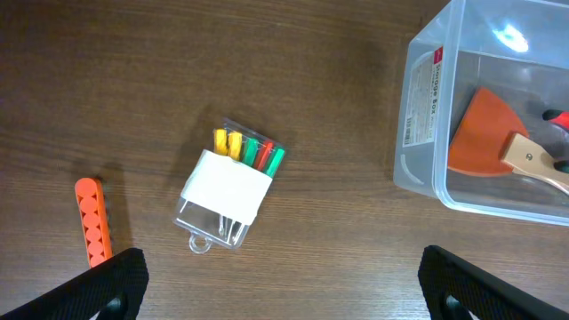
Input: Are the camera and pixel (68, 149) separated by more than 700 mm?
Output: No.
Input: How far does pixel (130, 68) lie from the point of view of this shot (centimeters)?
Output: 29
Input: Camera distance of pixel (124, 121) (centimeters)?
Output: 29
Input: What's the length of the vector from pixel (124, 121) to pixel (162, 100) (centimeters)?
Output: 4
